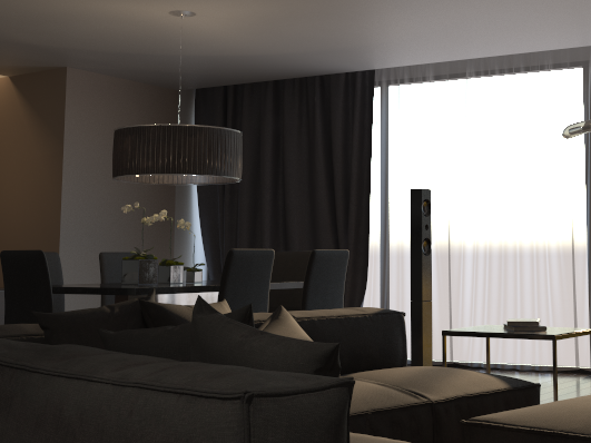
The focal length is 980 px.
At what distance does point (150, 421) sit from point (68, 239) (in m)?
6.60

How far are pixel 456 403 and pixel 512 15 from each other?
333 cm

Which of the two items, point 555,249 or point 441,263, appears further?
point 441,263

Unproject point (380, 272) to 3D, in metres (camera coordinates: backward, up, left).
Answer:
(-8.64, -0.44, -0.74)

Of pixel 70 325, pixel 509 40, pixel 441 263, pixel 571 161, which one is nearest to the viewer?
pixel 70 325

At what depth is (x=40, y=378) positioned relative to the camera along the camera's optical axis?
7.74 feet

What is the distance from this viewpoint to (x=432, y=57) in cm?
766

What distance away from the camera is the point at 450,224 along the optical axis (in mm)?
8256

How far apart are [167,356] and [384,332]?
7.14 ft

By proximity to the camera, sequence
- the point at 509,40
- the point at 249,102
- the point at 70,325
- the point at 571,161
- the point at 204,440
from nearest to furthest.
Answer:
the point at 204,440 < the point at 70,325 < the point at 509,40 < the point at 571,161 < the point at 249,102

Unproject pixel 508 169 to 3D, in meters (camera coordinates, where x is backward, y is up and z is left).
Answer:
(-7.98, 0.42, -1.76)

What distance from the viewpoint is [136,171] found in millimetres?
6075

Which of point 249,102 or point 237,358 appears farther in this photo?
point 249,102

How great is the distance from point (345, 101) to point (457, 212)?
1429mm

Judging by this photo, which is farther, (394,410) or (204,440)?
(394,410)

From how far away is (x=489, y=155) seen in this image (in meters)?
8.10

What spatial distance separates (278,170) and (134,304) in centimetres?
545

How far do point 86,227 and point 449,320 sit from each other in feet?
10.3

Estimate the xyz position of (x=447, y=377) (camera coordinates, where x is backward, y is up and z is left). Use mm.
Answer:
(-3989, -633, -618)

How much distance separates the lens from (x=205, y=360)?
2.38m

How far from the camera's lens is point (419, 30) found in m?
6.76

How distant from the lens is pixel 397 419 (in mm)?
3526

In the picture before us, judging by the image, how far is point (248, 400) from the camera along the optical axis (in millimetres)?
1784
